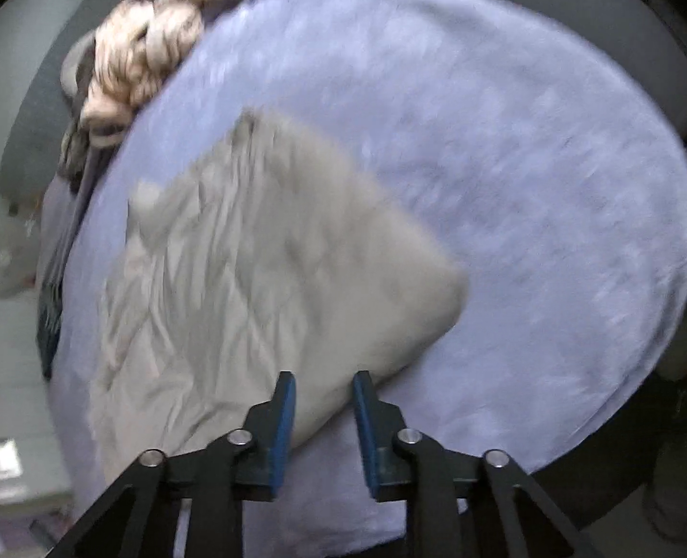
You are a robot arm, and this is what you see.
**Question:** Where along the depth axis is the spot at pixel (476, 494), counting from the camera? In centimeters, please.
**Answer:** 5.7

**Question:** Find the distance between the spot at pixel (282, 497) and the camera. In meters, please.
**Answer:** 0.173

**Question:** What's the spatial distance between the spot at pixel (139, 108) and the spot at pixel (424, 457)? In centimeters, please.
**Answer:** 82.3

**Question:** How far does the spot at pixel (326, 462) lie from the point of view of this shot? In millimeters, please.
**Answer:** 169

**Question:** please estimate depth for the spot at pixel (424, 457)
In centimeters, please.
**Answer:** 6.4

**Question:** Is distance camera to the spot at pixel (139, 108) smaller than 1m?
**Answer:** Yes

